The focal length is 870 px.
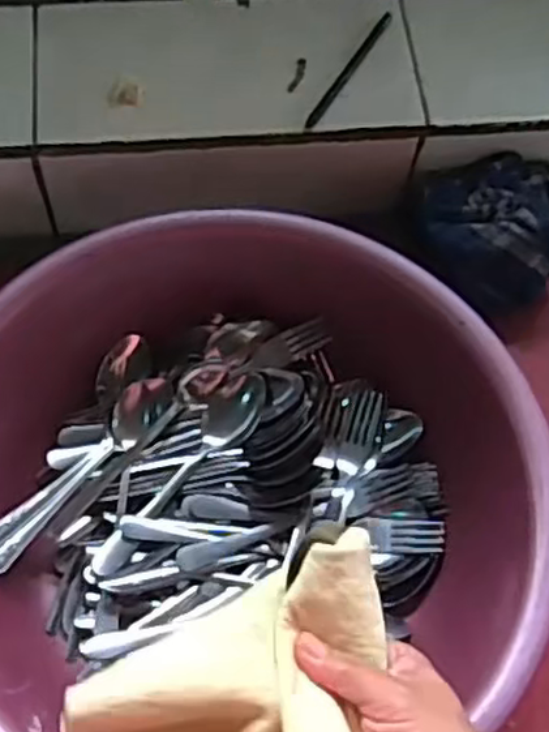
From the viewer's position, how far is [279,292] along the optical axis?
0.632 metres

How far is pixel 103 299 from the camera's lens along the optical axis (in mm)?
621

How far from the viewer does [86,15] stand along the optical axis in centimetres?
71.2

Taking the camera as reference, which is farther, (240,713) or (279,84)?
(279,84)

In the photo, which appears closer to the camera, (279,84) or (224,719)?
(224,719)

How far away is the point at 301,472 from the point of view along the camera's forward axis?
1.996 ft

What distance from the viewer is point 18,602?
0.572m

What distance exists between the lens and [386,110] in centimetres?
68.7

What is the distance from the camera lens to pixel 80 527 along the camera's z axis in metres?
0.613

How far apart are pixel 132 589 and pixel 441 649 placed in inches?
8.17

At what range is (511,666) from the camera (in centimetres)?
48.2

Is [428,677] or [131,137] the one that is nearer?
[428,677]

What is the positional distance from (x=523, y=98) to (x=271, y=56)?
0.205 meters

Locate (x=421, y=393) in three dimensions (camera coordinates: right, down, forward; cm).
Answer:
(10.2, 1.9, 61.1)

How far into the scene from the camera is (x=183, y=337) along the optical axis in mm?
658

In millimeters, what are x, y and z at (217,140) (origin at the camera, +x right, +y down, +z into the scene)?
(-45, -174, 673)

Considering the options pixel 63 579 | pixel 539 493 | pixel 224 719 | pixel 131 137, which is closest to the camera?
pixel 224 719

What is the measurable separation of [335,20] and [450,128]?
5.07 inches

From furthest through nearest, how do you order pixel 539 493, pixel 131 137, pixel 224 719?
pixel 131 137, pixel 539 493, pixel 224 719

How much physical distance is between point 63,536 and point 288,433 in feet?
0.583

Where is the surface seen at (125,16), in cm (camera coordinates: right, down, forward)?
(-12.2, -28.6, 71.4)

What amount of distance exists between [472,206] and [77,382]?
1.093 feet

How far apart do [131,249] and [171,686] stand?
0.330 m
